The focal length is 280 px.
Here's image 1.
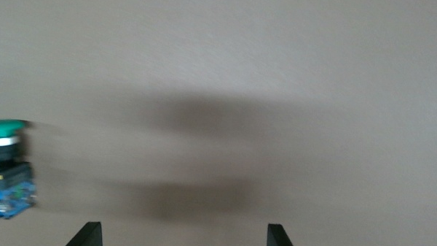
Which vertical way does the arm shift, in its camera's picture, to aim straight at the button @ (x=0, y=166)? up
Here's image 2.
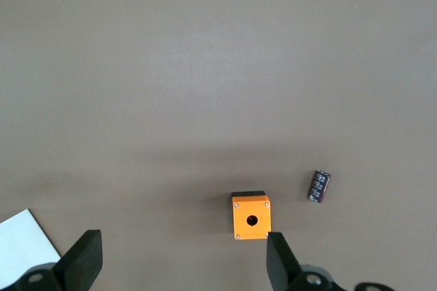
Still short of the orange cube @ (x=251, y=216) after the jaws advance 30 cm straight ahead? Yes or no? yes
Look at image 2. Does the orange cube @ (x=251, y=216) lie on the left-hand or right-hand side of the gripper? right
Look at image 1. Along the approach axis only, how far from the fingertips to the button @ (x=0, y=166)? 6.4 cm
